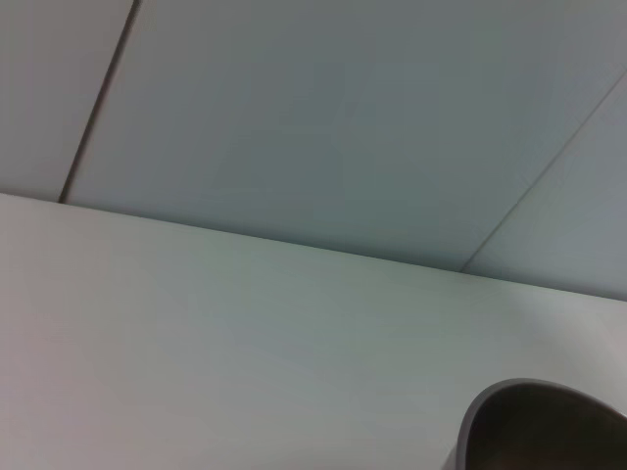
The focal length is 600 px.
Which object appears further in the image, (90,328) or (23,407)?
(90,328)

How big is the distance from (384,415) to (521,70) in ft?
0.92

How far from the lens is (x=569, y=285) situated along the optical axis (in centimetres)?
72.6

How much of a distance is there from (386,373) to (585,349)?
1.000ft

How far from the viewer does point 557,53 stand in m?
0.46

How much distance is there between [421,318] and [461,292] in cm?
9.8

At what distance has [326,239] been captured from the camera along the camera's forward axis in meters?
0.49

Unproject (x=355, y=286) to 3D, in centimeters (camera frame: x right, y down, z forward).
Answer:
(3.7, 3.8, 46.1)

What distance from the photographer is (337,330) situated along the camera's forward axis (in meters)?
0.40

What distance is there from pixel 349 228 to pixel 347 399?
18.1 cm

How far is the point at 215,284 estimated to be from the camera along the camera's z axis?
374mm

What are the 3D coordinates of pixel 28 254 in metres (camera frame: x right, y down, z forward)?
(-0.145, 0.009, 0.315)

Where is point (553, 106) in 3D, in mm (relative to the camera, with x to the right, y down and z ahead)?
(203, -108, 498)

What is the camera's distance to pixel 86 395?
0.862ft

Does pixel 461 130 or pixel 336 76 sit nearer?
pixel 336 76

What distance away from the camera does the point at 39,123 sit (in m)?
0.33

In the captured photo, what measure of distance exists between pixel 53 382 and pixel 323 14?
0.822 feet

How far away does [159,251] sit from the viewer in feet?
1.22

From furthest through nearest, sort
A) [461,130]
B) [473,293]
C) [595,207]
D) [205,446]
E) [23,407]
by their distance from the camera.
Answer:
[595,207]
[473,293]
[461,130]
[205,446]
[23,407]

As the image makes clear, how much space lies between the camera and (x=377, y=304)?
0.46 metres

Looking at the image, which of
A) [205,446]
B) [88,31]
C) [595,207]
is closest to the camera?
[205,446]

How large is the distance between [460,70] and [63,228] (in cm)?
28.9

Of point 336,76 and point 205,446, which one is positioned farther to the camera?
point 336,76
